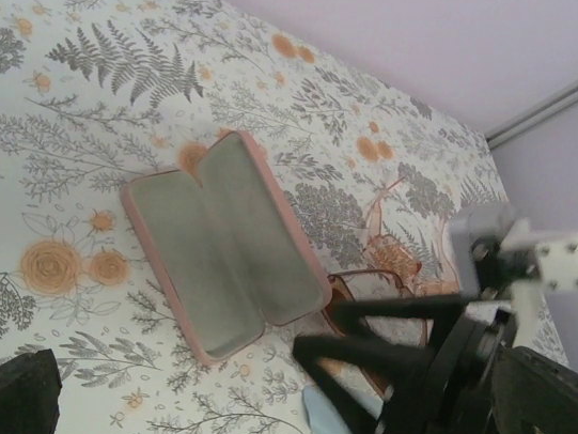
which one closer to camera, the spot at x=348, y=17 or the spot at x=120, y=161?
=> spot at x=120, y=161
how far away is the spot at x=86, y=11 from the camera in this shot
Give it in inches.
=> 17.2
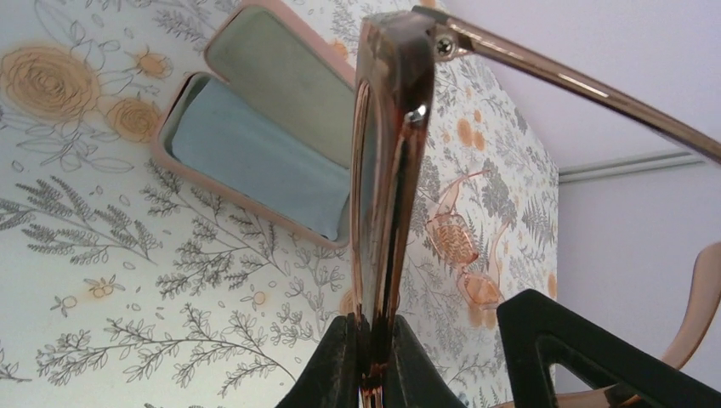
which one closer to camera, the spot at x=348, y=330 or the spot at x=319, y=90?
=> spot at x=348, y=330
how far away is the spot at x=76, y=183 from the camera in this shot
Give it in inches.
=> 7.6
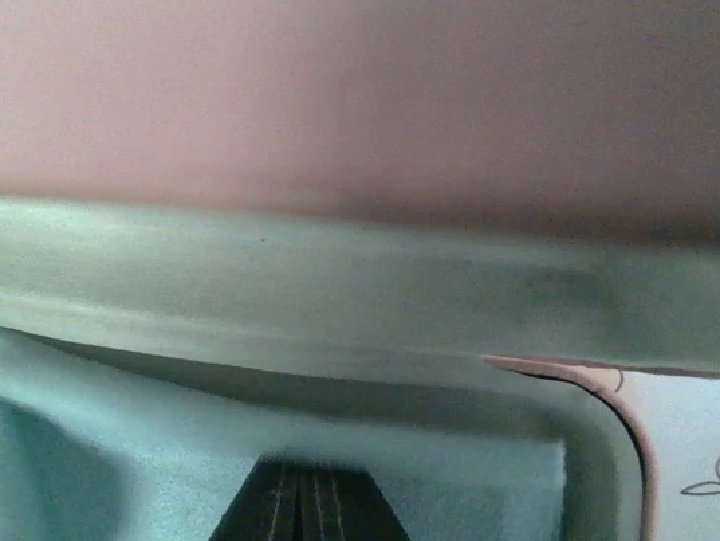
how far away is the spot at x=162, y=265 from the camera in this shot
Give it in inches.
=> 3.6
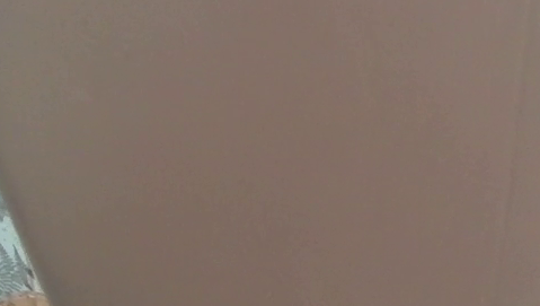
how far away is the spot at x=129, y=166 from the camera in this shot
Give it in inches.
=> 2.5
